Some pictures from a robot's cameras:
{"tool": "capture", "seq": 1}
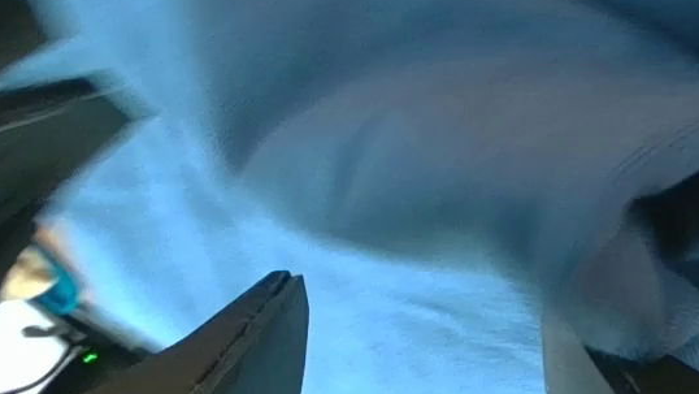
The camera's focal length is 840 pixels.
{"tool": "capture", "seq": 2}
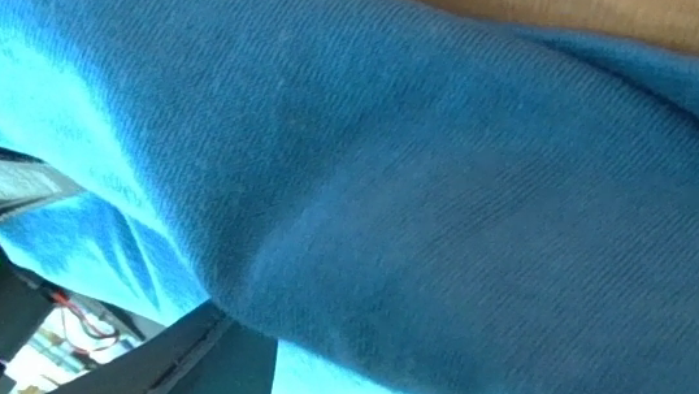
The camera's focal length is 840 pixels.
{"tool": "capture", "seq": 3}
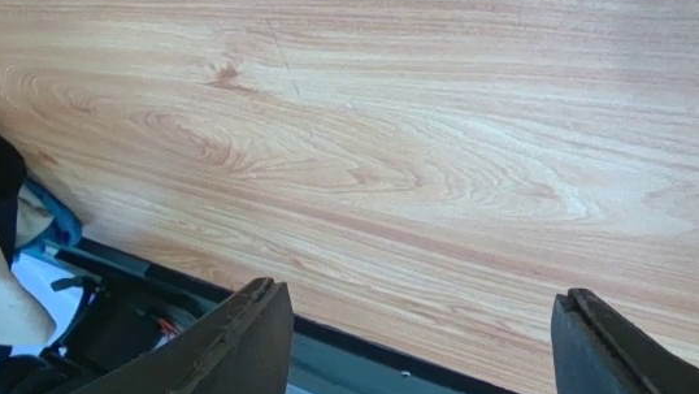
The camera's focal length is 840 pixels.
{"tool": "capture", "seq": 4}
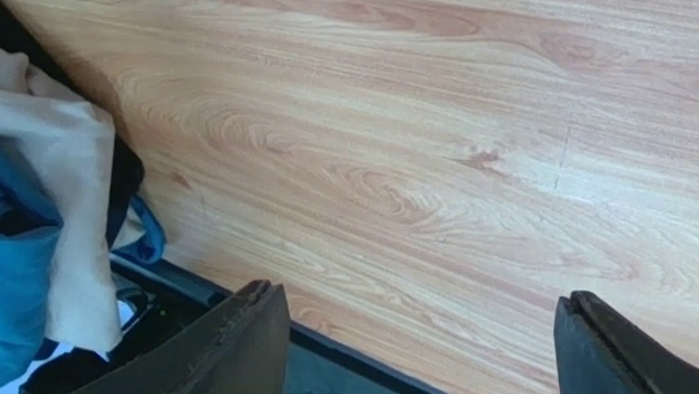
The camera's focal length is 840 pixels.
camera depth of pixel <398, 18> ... 30 centimeters
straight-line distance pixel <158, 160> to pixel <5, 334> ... 15 centimeters
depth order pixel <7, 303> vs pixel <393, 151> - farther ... Pixel <7, 303>
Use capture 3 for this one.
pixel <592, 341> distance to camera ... 11 centimeters
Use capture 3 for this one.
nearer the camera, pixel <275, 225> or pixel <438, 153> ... Pixel <438, 153>
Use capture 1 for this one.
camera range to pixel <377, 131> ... 11 centimeters
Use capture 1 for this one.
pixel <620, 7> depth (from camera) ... 11 centimeters
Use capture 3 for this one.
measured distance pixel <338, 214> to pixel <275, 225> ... 6 centimeters
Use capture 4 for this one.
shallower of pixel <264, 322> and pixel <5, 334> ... Pixel <264, 322>
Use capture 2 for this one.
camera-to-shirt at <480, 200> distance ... 10 centimeters
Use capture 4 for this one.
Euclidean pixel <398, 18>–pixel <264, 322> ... 18 centimeters
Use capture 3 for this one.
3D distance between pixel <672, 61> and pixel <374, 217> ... 16 centimeters
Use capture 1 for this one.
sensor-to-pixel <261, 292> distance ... 14 centimeters
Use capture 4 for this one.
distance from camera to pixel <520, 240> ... 34 centimeters
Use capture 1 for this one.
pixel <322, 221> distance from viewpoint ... 12 centimeters
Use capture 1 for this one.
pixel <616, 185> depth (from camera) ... 9 centimeters
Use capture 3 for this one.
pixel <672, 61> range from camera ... 16 centimeters
